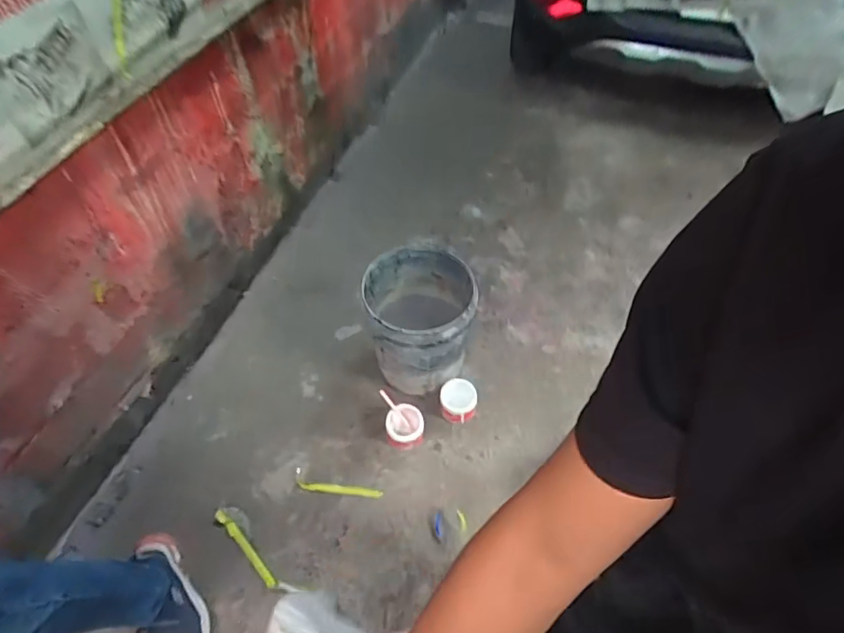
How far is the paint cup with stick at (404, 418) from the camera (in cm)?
147.2
